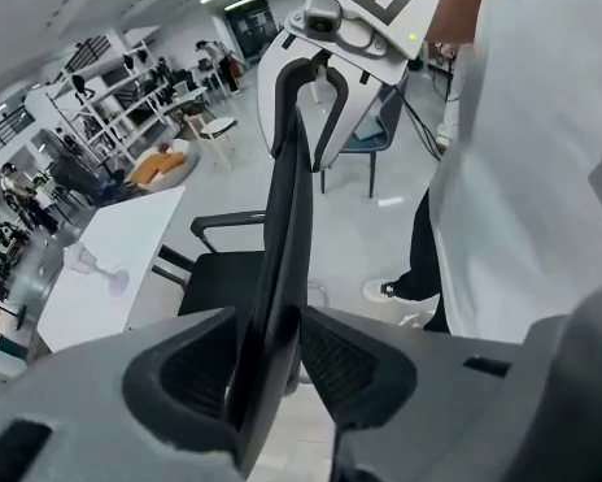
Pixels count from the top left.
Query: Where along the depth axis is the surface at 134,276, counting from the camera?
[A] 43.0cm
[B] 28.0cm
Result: [A] 43.0cm
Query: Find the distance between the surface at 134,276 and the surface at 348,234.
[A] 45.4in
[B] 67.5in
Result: [A] 45.4in
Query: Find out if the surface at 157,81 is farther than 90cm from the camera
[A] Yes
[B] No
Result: [A] Yes
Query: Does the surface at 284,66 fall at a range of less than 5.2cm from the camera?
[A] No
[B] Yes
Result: [A] No
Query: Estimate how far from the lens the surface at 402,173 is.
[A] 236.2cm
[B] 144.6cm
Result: [B] 144.6cm
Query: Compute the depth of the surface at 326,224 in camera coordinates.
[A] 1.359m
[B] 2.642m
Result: [A] 1.359m
